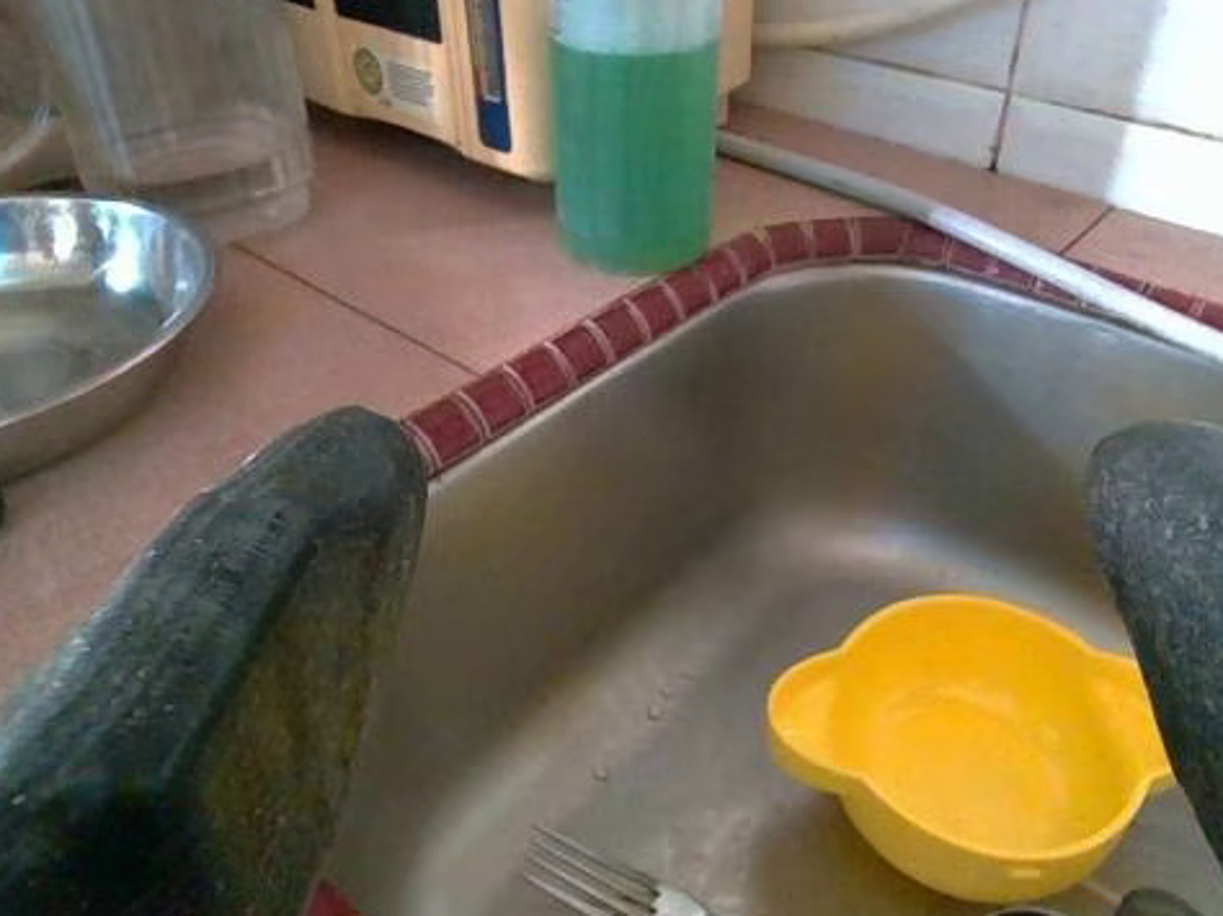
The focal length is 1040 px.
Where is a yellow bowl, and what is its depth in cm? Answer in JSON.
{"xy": [986, 744], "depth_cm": 37.5}
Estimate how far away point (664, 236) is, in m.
0.38
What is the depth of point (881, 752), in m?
0.36
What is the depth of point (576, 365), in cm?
34.6
